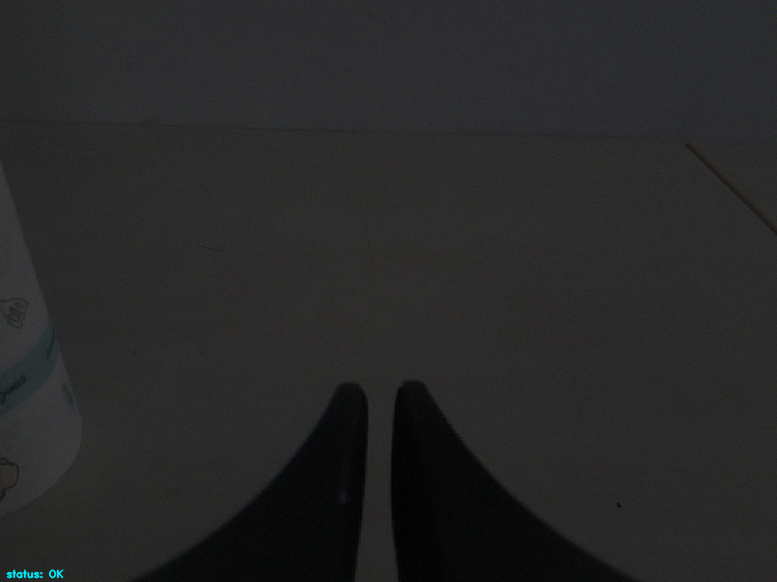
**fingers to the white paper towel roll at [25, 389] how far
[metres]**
0.214

